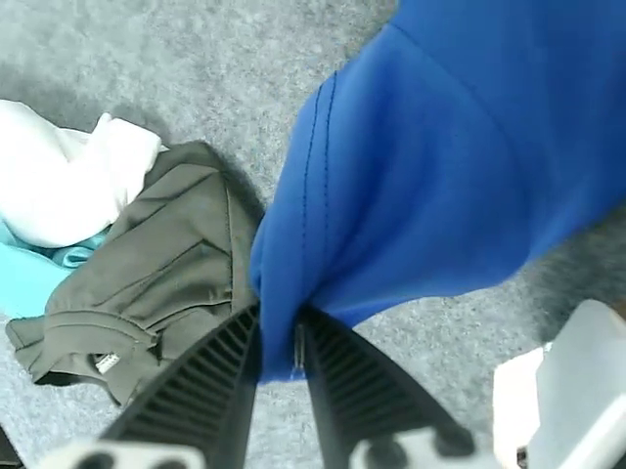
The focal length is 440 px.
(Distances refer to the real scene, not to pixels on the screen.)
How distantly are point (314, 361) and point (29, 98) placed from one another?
303 millimetres

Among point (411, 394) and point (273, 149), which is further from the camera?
point (273, 149)

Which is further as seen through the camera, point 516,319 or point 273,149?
point 273,149

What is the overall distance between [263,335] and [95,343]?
15.5cm

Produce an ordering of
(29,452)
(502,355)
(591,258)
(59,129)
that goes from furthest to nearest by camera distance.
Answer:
(29,452), (59,129), (502,355), (591,258)

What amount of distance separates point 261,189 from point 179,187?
0.044 m

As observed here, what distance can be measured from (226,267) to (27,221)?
0.398 ft

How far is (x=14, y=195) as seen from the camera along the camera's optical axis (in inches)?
10.06

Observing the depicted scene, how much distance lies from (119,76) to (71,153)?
5.6 cm

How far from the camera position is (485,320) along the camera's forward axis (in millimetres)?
201

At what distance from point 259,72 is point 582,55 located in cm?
14.5

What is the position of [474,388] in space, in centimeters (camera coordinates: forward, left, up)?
(21.2, -7.8, -7.4)

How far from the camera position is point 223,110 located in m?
0.242

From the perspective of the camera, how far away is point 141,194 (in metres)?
0.240

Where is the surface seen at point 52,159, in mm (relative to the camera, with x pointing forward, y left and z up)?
(247, 144, 42)

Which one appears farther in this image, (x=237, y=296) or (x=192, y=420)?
(x=237, y=296)

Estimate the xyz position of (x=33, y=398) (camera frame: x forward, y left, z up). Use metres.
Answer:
(0.381, 0.240, -0.141)

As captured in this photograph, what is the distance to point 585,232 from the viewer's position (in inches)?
7.02

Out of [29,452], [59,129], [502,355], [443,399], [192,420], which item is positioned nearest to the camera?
[192,420]

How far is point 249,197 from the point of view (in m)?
0.246

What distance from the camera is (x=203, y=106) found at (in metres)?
0.246

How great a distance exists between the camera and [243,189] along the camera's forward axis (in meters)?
0.245

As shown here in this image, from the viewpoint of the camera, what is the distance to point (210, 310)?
0.226 m
